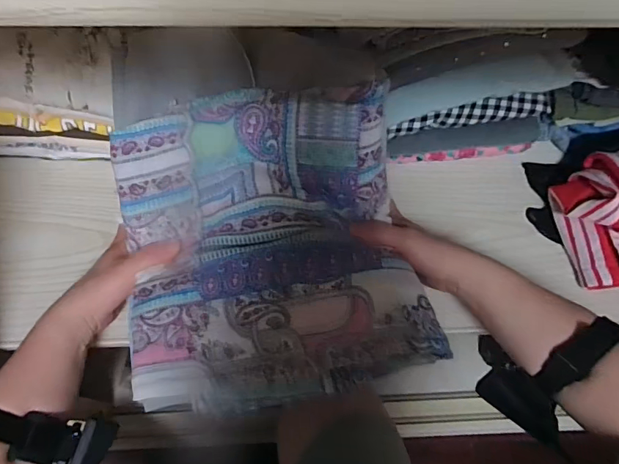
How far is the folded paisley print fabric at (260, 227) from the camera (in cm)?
36.1
